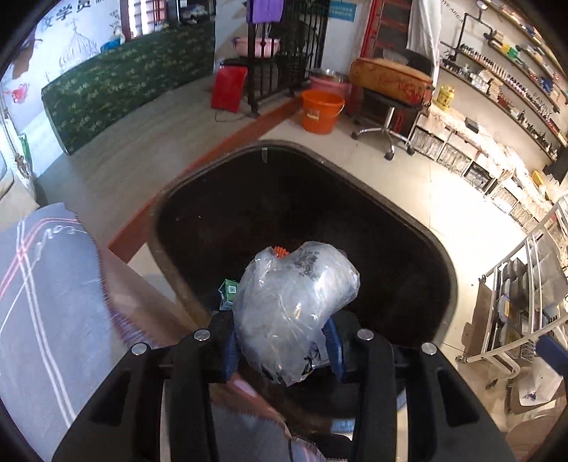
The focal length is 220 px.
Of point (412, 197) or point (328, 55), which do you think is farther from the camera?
point (328, 55)

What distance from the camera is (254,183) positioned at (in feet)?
0.949

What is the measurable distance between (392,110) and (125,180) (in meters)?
1.727

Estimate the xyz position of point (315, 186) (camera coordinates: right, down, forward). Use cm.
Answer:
(3.9, -7.0, 28.5)

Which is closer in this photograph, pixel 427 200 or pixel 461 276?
pixel 461 276

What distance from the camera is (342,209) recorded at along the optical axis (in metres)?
0.276

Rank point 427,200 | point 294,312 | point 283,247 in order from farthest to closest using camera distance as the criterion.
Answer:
point 427,200 > point 283,247 > point 294,312

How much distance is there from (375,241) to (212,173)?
21.6cm

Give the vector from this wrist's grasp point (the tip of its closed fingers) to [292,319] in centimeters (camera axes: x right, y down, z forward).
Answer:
(0.3, -0.2, -4.7)

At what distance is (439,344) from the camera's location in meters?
0.130

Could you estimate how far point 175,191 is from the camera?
0.210 m

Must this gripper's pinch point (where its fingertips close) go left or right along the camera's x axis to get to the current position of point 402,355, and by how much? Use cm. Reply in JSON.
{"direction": "right", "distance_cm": 4.4}

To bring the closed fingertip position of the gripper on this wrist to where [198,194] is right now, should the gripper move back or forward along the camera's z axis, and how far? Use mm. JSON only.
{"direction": "forward", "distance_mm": 104}

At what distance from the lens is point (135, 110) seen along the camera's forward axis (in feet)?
4.668

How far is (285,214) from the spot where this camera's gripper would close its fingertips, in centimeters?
23.7

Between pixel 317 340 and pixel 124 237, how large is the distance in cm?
92.2

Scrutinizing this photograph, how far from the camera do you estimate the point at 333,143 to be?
135.6cm

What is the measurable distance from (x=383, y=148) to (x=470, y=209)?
809 mm

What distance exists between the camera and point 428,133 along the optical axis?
1277 millimetres

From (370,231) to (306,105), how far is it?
134.4 centimetres

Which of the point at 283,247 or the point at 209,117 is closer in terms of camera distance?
the point at 283,247

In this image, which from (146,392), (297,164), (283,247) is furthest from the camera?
(283,247)

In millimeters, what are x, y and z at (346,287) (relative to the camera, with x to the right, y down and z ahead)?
(28, 22, 97)

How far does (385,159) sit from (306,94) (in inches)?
28.19

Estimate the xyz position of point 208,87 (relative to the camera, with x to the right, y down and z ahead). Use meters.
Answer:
(-0.746, -1.471, 1.640)

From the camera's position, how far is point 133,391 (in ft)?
0.135

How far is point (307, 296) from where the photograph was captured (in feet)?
0.286
